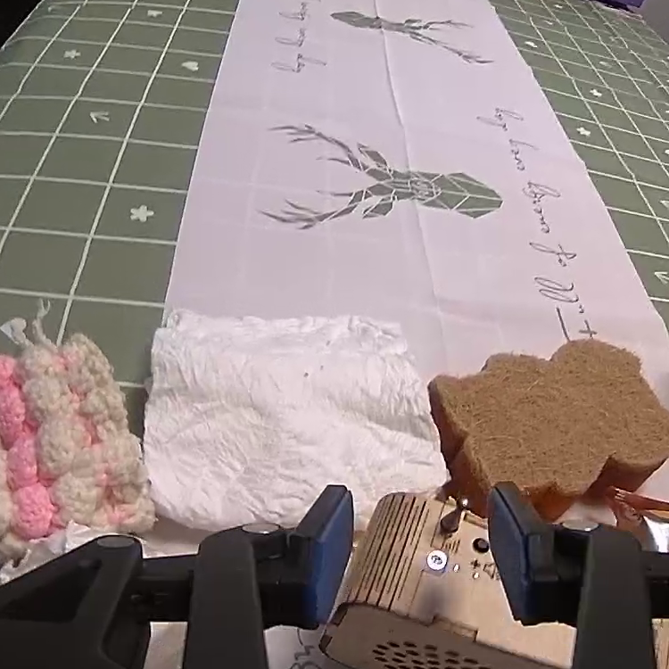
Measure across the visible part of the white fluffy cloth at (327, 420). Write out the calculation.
Physical span ≈ 11.6 cm
Edge pixels: (145, 420), (431, 420)
Span in pixels = 431 − 145 = 286 px
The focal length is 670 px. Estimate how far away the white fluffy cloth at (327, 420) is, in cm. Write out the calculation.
Distance from the camera = focal length × physical span / span in pixels = 670 × 11.6 / 286 = 27.2 cm
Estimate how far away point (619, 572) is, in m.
0.088
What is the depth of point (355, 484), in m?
0.253
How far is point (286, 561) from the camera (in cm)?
10.2
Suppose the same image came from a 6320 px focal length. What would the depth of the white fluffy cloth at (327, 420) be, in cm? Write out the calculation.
Distance from the camera = focal length × physical span / span in pixels = 6320 × 11.6 / 286 = 256.3 cm
